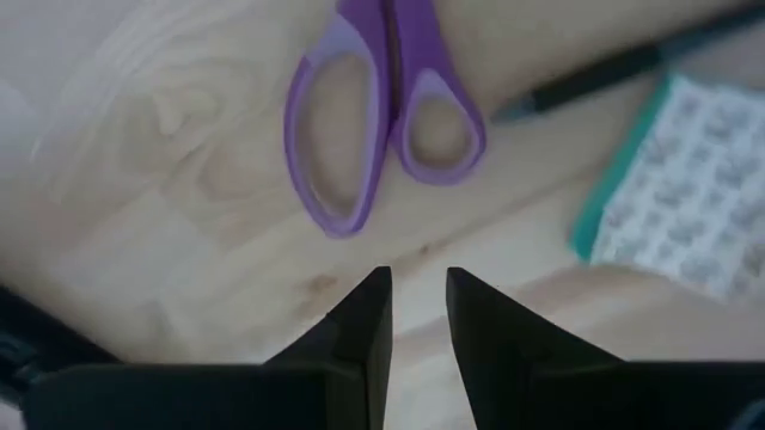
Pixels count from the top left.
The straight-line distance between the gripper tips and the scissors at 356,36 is 8.1 cm.
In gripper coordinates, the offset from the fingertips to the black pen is 7.5 cm right, 6.3 cm up and 3.8 cm forward.
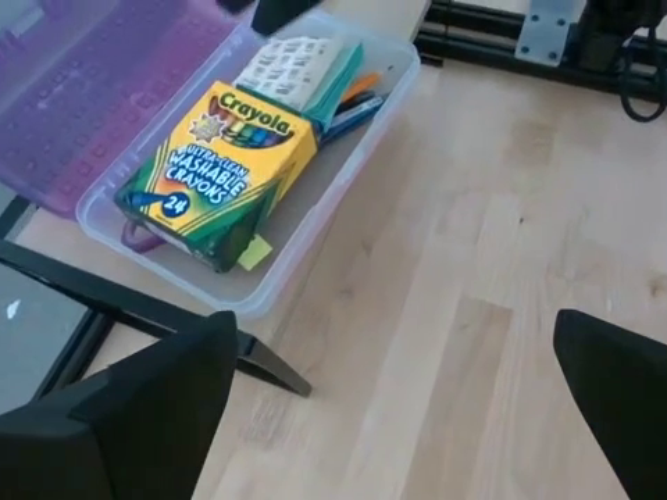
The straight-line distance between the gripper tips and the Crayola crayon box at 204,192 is 17.5 cm.
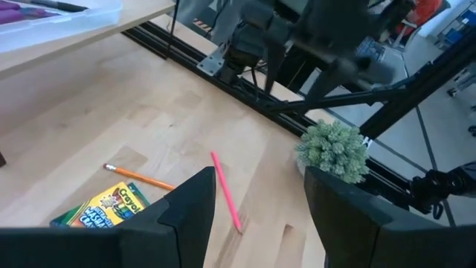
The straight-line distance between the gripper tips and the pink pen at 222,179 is 36.1 cm.
